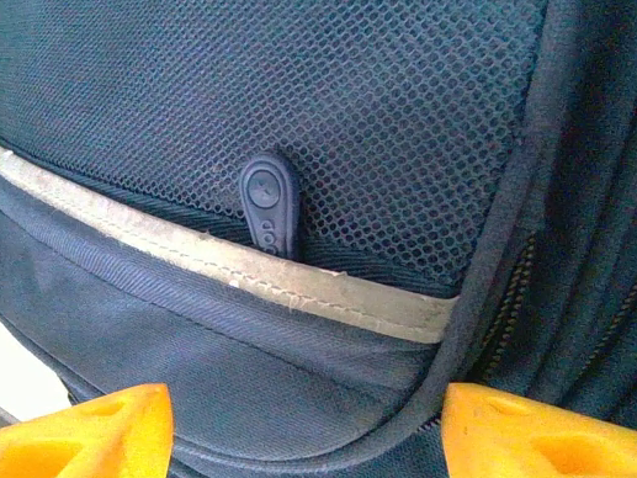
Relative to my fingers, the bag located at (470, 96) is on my right.
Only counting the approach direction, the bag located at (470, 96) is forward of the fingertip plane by 0.9 inches.
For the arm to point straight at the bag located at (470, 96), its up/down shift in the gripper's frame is 2.1 inches up.
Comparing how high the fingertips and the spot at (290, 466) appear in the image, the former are higher.
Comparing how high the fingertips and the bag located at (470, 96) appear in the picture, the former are lower.
